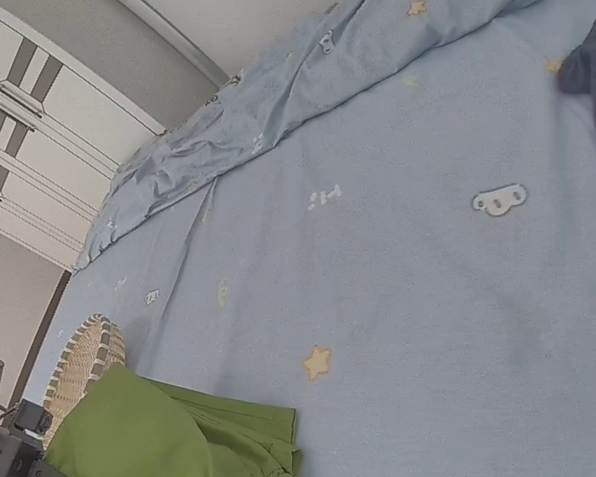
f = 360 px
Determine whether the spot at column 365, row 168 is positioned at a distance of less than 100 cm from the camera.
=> yes
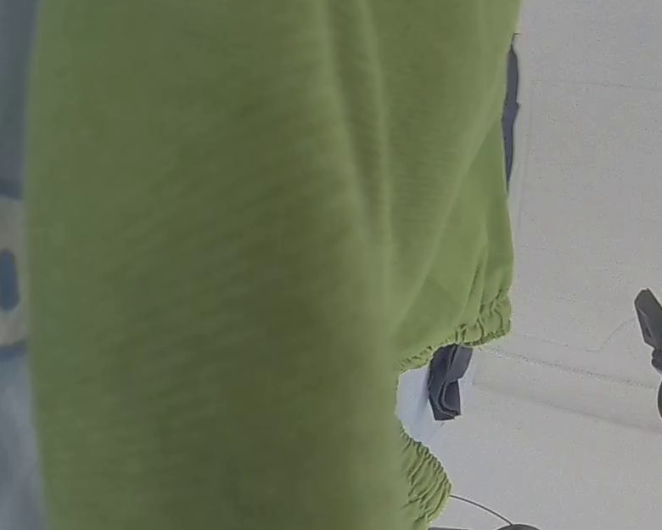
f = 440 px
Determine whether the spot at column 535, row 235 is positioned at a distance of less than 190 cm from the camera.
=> yes
